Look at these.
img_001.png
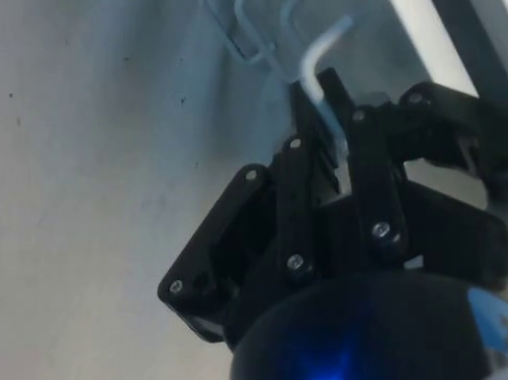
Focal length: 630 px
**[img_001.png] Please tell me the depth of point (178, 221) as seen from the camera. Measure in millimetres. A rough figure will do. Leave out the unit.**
554

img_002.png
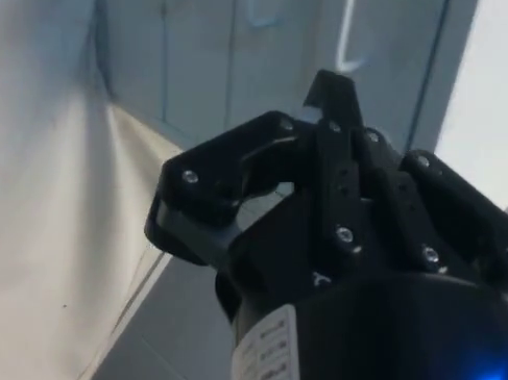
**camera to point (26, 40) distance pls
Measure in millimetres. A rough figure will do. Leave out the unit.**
521

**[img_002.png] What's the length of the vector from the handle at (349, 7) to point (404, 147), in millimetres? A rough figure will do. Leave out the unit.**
85

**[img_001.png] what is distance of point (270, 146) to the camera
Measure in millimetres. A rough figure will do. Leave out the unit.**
555

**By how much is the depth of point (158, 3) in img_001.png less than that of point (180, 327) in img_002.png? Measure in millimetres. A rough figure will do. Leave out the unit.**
993

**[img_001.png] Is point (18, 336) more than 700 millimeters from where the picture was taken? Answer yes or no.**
no

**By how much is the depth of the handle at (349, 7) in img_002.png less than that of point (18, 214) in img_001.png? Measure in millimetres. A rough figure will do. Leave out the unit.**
156

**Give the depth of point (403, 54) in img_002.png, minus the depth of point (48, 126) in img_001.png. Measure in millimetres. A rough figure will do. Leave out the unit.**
-143

